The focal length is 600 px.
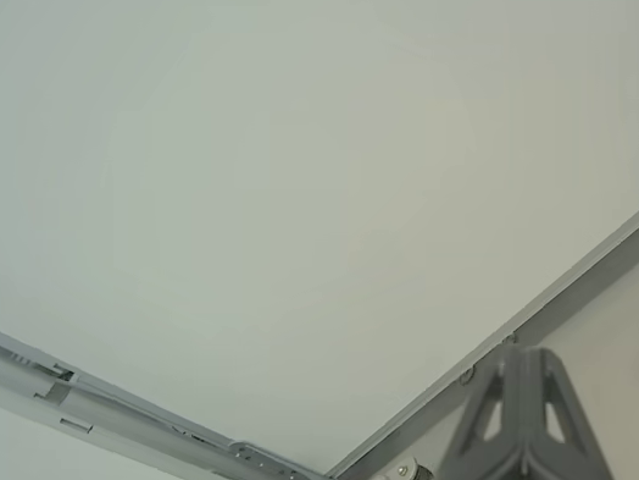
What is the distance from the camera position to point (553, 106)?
674mm

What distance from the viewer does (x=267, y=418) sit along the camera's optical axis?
0.969 meters

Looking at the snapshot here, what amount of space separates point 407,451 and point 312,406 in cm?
18.5

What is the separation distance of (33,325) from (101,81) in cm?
36.7

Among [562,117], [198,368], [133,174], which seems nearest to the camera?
[562,117]

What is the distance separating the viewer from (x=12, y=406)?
2.806ft

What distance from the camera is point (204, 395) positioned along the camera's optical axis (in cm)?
96.0

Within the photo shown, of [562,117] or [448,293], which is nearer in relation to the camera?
[562,117]

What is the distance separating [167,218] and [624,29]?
22.42 inches

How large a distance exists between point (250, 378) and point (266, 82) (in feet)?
1.399

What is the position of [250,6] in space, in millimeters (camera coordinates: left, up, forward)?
(59, 225, 684)

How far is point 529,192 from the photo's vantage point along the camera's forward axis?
28.52 inches

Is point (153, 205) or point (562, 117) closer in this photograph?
point (562, 117)

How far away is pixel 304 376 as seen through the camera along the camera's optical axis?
91.8cm

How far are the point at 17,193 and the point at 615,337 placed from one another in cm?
73.8

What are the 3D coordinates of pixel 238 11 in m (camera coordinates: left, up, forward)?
(0.071, 0.221, 0.688)

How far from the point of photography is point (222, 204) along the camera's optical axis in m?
0.796

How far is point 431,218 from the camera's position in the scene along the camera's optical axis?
2.502 feet

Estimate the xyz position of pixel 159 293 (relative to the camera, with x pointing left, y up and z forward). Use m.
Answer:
(0.202, -0.074, 0.876)

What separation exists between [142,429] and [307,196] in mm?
443

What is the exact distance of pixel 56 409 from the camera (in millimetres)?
888

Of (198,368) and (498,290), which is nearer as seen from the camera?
(498,290)

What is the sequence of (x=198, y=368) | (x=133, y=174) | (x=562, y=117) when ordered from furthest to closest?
1. (x=198, y=368)
2. (x=133, y=174)
3. (x=562, y=117)
